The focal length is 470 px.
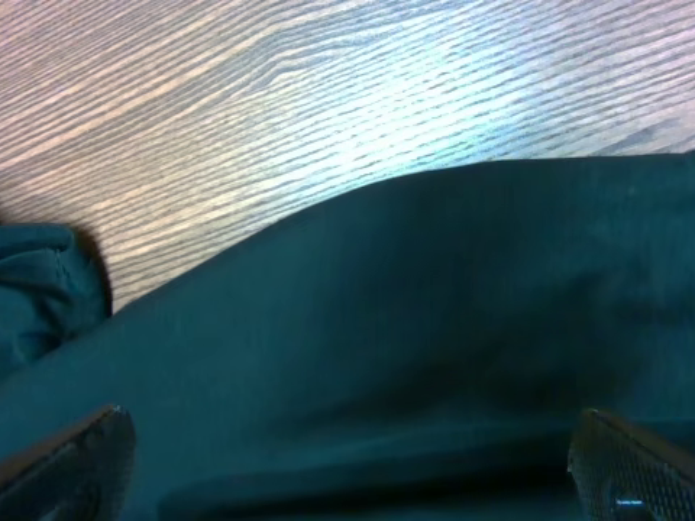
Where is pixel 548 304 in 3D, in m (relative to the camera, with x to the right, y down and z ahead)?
(0.090, 0.020, 0.208)

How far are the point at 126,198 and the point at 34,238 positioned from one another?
0.053 meters

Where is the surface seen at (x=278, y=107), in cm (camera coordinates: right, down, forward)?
(-3.4, -7.6, 23.5)

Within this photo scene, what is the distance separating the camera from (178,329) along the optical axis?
9.17 inches

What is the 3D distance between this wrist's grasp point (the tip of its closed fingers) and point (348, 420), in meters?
0.148

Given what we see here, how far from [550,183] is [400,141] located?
2.80 inches

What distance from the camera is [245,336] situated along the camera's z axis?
0.233 metres

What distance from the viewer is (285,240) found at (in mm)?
220

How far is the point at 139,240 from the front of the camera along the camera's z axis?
25.9 centimetres

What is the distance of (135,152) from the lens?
0.253 m

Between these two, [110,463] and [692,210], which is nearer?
[110,463]

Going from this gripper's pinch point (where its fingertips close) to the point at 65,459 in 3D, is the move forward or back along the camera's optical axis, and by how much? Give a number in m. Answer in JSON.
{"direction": "back", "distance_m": 0.021}

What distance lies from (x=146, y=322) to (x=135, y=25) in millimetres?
154

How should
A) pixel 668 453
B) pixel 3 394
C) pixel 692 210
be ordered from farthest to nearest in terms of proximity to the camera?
pixel 3 394, pixel 692 210, pixel 668 453

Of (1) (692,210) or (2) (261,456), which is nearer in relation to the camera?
(1) (692,210)

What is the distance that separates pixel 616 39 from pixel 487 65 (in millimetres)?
55

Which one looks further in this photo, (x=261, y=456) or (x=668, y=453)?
(x=261, y=456)

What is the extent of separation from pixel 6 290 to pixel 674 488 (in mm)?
294

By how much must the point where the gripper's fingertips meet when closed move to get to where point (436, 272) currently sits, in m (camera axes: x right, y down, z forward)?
(0.040, -0.029, 0.122)

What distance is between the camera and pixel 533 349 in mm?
210

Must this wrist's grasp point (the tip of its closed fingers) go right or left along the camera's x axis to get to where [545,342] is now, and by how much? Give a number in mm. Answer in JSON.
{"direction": "right", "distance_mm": 88}

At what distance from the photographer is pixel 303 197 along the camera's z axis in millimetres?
238

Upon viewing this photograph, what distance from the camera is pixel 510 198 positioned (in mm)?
203

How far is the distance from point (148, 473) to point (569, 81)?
0.293 m

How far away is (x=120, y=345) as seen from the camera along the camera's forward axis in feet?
0.767

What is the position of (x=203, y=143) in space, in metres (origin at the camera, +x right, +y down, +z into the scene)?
(-0.075, -0.061, 0.245)

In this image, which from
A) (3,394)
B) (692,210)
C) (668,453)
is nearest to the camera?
(668,453)
